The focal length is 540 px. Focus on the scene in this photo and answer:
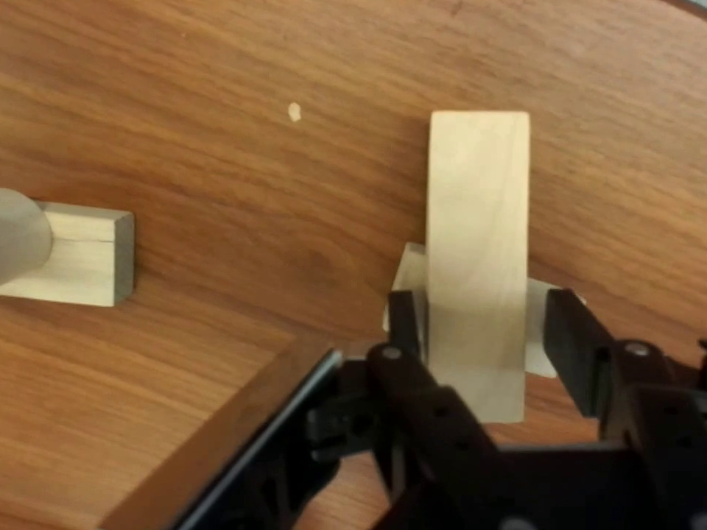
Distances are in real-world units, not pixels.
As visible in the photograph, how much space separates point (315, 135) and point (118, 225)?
6.9cm

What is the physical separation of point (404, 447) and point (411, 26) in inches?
5.01

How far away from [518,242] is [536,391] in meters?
0.044

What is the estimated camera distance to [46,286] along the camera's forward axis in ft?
0.592

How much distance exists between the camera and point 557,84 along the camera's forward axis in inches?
6.57

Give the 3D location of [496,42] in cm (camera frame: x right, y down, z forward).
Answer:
(4.5, -7.0, 16.6)

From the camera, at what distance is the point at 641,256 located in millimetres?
178

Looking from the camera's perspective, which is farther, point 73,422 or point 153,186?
point 73,422

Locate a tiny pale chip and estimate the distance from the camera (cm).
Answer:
(294,112), 17.7 cm

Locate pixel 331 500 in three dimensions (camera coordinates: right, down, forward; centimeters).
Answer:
(-0.4, 4.4, 10.2)

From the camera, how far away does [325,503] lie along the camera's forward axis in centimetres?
9.4

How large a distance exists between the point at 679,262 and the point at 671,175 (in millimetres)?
30

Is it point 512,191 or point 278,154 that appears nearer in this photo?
point 512,191

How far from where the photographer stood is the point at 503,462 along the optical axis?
8.1 centimetres

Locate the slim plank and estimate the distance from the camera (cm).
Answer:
[478,258], 15.4 cm

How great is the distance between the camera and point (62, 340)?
0.669 feet

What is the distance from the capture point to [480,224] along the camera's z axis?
15.2 cm

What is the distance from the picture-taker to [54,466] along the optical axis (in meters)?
0.217

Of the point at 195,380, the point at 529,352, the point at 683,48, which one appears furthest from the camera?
the point at 195,380
